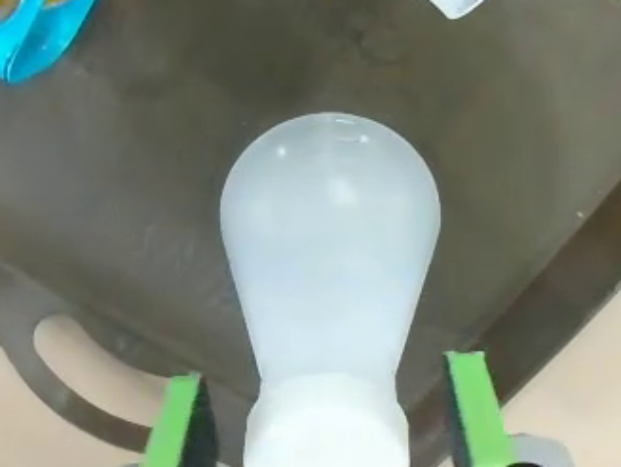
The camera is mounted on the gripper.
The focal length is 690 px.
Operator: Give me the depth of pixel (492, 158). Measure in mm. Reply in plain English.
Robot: 264 millimeters or so.
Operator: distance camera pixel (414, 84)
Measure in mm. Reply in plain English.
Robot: The depth is 251 millimeters.
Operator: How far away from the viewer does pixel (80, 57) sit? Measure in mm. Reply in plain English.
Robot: It's 248 millimeters away.
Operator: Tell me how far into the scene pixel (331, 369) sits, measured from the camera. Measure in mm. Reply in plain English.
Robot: The camera is 157 millimeters from pixel (331, 369).
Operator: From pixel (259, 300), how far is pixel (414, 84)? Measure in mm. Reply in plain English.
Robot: approx 110 millimeters
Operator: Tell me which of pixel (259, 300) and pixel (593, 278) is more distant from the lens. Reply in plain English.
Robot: Pixel (593, 278) is deeper.
